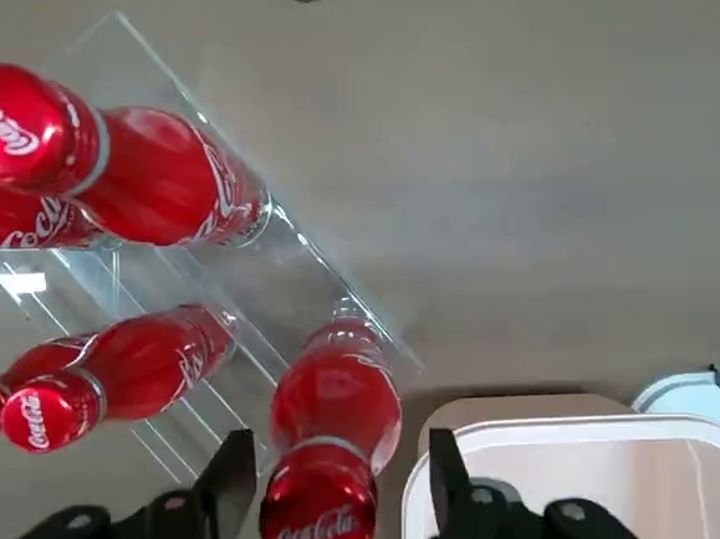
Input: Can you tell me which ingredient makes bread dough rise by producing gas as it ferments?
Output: Yeast
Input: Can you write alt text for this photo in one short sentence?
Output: Red Coca-Cola bottles rest on a clear plastic rack beside a pale bin, seen from above a robot gripper.
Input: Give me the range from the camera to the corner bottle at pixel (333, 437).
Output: 133mm
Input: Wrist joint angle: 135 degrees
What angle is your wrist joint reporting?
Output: 135 degrees
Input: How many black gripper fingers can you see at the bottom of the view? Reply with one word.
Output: Two
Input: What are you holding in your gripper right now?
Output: Nothing
